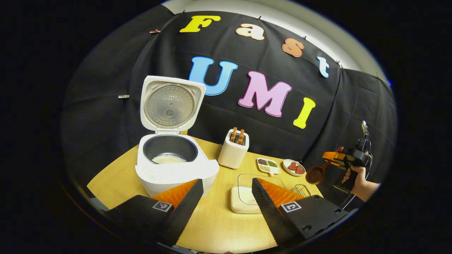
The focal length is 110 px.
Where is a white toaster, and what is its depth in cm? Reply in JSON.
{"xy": [233, 153], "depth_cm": 52.0}
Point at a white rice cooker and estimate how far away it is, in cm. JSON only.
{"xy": [176, 165], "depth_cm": 24.2}
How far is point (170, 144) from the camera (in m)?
0.426
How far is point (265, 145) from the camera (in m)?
0.846
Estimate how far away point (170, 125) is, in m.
0.429
